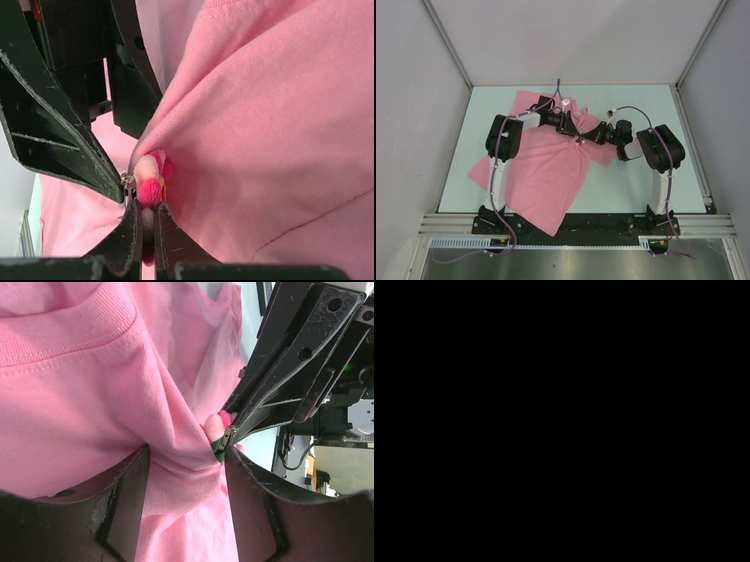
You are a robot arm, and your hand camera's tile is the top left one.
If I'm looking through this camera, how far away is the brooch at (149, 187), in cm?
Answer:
13.6 centimetres
